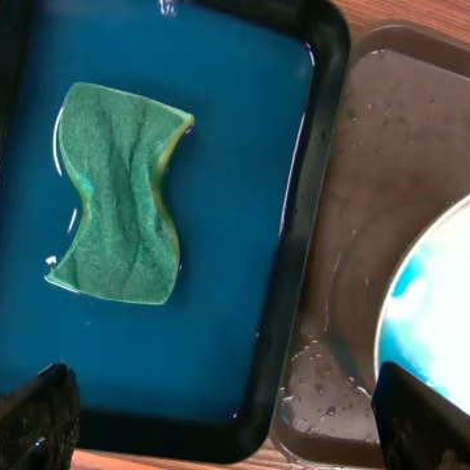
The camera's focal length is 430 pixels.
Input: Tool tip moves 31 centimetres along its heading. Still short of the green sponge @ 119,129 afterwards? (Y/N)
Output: N
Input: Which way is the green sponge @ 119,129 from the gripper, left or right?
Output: Left
